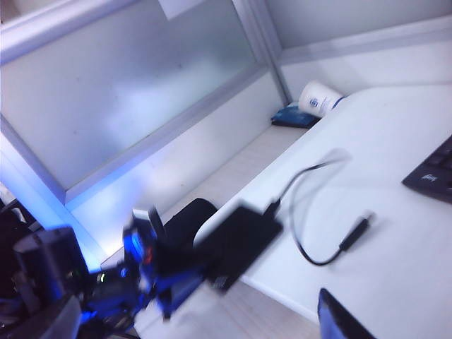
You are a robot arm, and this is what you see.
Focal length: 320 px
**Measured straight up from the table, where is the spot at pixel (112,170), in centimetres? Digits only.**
8.8

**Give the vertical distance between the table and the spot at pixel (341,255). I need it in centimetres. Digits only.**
0.0

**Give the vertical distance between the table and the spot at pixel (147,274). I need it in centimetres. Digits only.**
7.8

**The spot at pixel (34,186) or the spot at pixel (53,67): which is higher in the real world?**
spot at pixel (53,67)

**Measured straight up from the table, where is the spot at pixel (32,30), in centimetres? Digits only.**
35.8

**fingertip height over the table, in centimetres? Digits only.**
21.2

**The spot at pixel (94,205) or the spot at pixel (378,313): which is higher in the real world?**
spot at pixel (94,205)

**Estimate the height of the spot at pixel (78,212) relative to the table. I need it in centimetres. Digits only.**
5.8

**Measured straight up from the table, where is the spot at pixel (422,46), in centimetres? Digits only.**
6.7

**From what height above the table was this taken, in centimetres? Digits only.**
28.0

